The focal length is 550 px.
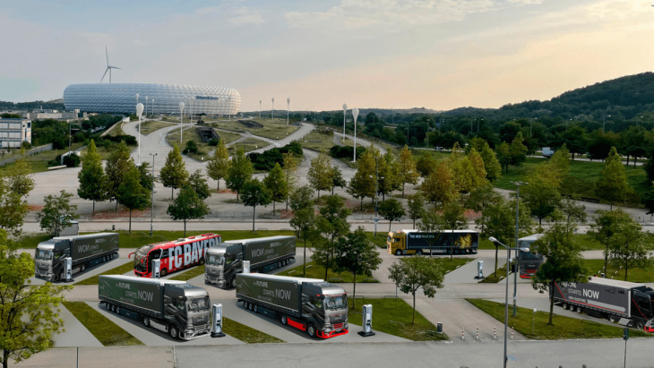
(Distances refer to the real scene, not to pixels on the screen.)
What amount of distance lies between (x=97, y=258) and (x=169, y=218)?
70.8ft

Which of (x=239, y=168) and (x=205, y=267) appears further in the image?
(x=239, y=168)

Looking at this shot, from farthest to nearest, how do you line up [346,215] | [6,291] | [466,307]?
[346,215] → [466,307] → [6,291]

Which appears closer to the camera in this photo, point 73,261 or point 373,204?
point 73,261

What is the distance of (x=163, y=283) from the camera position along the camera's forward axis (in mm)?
31969

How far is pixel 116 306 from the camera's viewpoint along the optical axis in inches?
1374

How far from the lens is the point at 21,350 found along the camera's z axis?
2442cm

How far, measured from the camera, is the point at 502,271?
162 feet

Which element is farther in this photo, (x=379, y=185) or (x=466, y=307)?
(x=379, y=185)

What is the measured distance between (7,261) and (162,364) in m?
8.92

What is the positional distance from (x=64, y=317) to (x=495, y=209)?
3464cm

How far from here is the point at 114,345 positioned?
29.8 m

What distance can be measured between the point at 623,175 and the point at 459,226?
3691 cm

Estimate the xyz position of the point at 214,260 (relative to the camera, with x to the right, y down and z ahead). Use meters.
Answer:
(-8.35, 5.66, 41.16)

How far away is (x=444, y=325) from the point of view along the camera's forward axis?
34.8 m

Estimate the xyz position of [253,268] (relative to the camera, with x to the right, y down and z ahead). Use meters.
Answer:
(-5.86, 6.68, 43.94)

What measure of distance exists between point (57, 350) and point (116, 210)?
1713 inches

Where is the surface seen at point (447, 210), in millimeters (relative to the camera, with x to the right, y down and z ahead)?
(12130, 2706, 55781)

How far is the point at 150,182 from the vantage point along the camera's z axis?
68250mm

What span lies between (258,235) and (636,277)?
36.0 metres

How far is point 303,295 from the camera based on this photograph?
3241 centimetres

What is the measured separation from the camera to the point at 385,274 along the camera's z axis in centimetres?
4734

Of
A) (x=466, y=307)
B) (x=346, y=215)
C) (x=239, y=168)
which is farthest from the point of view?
(x=239, y=168)
